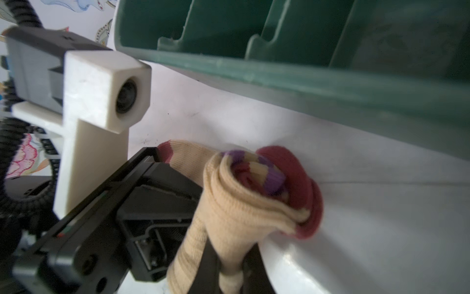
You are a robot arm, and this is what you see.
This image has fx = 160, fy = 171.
From the end effector fingertips to the sock located at column 230, row 221 it is 36 mm.
Before approaching the dark green plastic compartment tray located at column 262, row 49, the arm must first move 12 mm to the right and 88 mm up.
